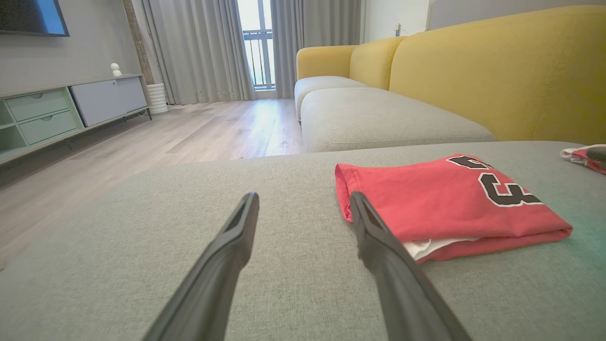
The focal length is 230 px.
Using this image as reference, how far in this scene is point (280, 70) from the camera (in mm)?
3401

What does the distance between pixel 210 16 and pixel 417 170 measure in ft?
12.625

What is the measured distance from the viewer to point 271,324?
0.167 meters

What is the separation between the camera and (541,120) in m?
0.608

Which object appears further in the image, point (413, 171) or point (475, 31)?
point (475, 31)

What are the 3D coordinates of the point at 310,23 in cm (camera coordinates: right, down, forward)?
(10.9, -216.9, 313.8)

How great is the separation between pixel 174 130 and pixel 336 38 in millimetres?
2528

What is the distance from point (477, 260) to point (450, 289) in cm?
4.7

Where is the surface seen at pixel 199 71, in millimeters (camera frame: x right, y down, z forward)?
(-1533, -1618, 3370)

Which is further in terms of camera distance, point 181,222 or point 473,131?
point 473,131

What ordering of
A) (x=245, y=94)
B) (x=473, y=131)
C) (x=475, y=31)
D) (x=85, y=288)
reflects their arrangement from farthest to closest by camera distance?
1. (x=245, y=94)
2. (x=475, y=31)
3. (x=473, y=131)
4. (x=85, y=288)

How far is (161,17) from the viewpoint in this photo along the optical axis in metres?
3.028

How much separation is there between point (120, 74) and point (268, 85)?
6.251 ft

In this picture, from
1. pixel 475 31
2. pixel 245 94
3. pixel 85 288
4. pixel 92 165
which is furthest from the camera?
pixel 245 94

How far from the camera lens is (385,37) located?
230.9 cm

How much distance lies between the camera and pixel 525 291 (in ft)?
0.596

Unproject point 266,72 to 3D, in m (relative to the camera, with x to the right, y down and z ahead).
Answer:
(-0.564, -1.667, 3.546)

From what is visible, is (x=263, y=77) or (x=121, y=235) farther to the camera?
(x=263, y=77)

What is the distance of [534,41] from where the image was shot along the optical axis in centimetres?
59.1

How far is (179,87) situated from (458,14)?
3.537m

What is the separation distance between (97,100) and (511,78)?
2644 mm

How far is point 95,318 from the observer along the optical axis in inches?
6.77

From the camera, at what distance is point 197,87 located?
3465mm
